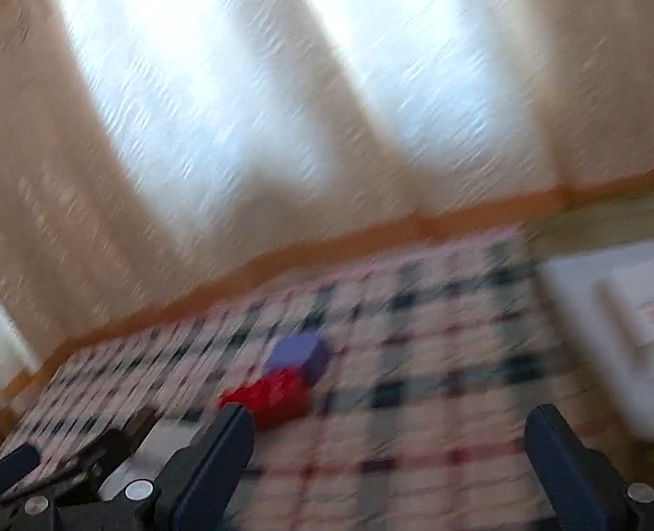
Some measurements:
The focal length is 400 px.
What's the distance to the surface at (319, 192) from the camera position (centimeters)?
Approximately 39.6cm.
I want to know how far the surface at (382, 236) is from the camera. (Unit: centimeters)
The surface at (382, 236) sits about 40.5cm away.
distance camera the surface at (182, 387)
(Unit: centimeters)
The camera is 35.1cm from the surface at (182, 387).
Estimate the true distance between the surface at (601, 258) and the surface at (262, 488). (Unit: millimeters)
That's roughly 276mm.
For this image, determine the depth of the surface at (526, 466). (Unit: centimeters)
Roughly 15.0cm from the viewpoint.
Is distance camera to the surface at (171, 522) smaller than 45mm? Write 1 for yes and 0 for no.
0
